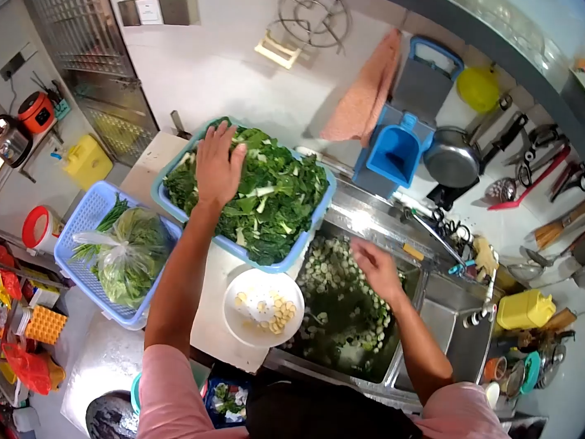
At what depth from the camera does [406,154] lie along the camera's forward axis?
58.4 centimetres

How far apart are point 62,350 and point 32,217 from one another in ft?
3.583

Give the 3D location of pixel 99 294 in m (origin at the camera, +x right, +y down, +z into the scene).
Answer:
(-0.572, 0.234, 0.577)

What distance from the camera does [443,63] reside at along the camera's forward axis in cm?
35.7

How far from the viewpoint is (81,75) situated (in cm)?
107.4

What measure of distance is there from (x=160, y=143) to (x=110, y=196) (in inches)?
11.31

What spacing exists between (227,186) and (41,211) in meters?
1.768

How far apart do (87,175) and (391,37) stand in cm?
201.4

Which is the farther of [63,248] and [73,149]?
[73,149]

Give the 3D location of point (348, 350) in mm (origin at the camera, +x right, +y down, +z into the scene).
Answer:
(218, 480, 836)

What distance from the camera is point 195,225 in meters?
0.412

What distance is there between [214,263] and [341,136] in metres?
0.532

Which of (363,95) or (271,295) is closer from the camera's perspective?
(363,95)

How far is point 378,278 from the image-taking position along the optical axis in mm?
469

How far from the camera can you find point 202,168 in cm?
46.8

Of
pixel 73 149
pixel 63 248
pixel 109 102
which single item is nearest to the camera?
pixel 63 248

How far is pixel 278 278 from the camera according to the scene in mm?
744

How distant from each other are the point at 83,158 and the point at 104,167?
0.204 meters

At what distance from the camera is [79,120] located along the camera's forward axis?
128.6 cm

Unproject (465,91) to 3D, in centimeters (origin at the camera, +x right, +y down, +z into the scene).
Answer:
(35.3, -24.4, 36.7)

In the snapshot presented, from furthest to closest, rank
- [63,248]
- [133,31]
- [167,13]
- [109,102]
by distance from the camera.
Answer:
1. [109,102]
2. [63,248]
3. [133,31]
4. [167,13]

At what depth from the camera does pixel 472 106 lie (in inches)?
15.17

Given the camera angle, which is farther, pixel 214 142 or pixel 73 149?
pixel 73 149
